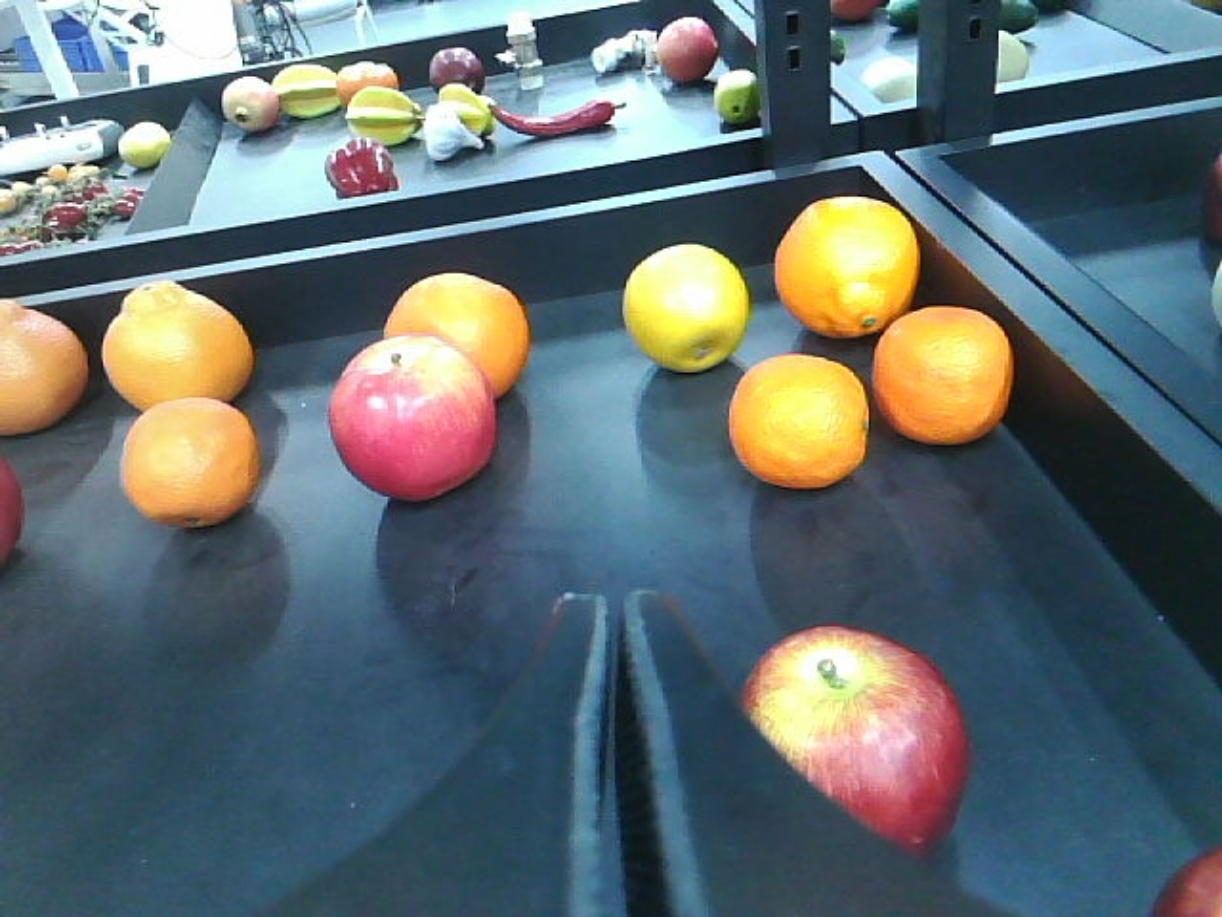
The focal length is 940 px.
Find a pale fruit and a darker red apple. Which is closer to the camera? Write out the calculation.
Pale fruit: pixel (684, 295), depth ≈ 60.0 cm
Darker red apple: pixel (684, 48), depth ≈ 122.4 cm
Depths: 60.0 < 122.4
Closer: pale fruit
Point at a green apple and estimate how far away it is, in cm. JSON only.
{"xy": [736, 94], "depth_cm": 108.0}
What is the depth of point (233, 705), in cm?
45.2
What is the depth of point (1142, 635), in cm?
40.7
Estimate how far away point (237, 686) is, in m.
0.46
